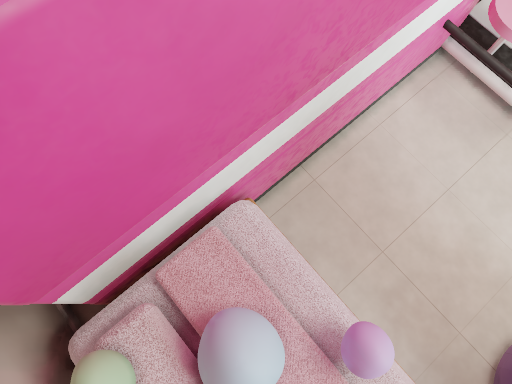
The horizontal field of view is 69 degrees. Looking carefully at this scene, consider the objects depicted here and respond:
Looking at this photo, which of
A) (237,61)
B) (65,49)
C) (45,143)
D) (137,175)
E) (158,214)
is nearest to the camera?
(65,49)

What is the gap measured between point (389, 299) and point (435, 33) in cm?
116.0

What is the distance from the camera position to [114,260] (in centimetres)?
100.1

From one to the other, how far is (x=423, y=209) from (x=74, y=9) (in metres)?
1.687

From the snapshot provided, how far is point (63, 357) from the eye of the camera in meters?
1.270

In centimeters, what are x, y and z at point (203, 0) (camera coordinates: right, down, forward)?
(-6.7, -24.5, 47.3)

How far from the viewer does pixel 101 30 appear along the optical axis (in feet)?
1.316

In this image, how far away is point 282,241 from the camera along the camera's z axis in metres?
1.140

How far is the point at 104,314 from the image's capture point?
1.067m

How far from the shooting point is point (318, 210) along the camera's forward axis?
171.4cm

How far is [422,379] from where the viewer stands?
1515 mm

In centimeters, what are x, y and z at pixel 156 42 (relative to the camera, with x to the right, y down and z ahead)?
(-12.7, -19.1, 47.3)

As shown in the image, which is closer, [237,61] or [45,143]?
[45,143]

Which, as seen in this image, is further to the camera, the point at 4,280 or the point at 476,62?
the point at 476,62

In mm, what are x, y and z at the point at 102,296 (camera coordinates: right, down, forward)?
(-497, 338, 1194)

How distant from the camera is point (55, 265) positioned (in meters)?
0.769

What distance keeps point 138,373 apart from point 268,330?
35.9 centimetres

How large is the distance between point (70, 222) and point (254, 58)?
1.479 ft

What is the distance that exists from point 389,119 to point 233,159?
1128 mm

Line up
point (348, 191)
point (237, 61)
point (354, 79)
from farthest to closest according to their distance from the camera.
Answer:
point (348, 191) > point (354, 79) > point (237, 61)

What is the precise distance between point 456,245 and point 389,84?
0.804 meters

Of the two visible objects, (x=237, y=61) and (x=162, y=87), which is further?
(x=237, y=61)

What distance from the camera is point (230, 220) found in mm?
1144
